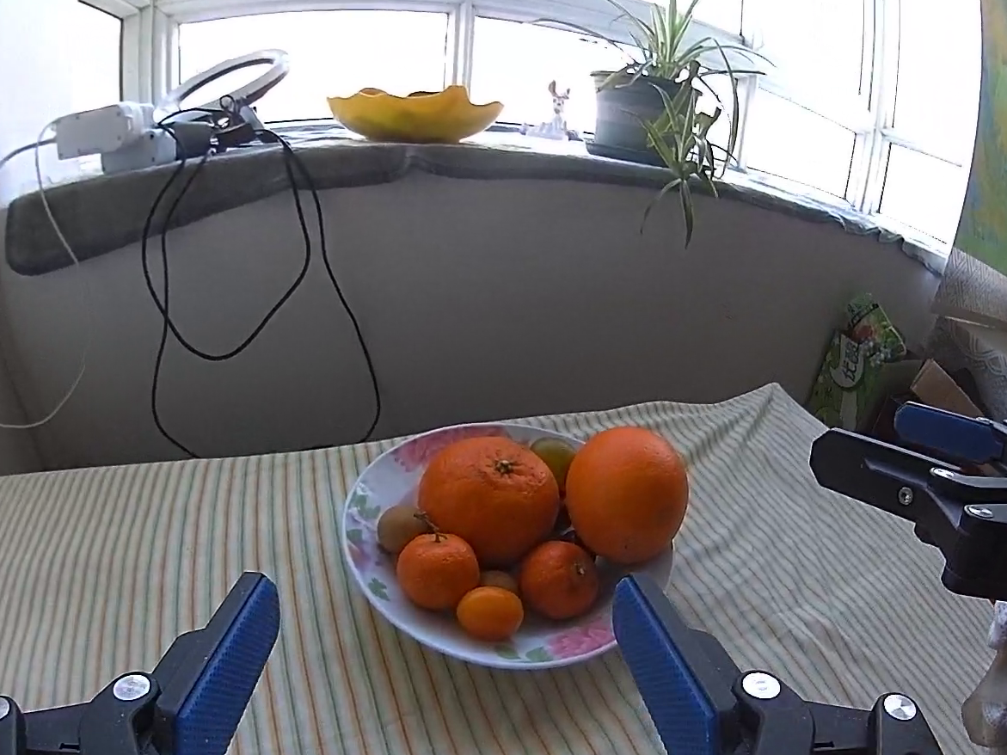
Measured from the camera, the farther of the kumquat and the yellow bowl is the yellow bowl.
The actual distance between the kumquat at pixel (x=489, y=611) and the striped cloth at pixel (x=113, y=555) is close to 224mm.
In reality, the kumquat is 27mm wide.
The estimated distance from the yellow bowl at pixel (x=414, y=113) to the flowered white plate at pixel (x=371, y=590) is 434mm.
